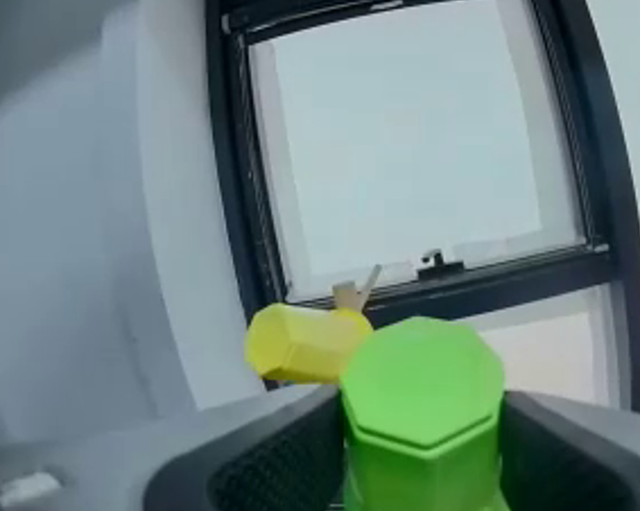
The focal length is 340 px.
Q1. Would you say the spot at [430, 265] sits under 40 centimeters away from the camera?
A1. No

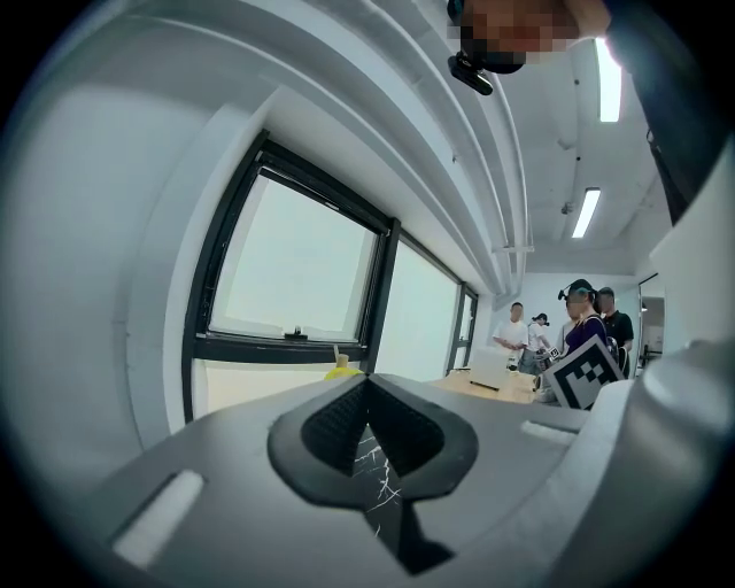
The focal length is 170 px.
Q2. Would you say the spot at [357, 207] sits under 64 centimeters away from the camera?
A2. No

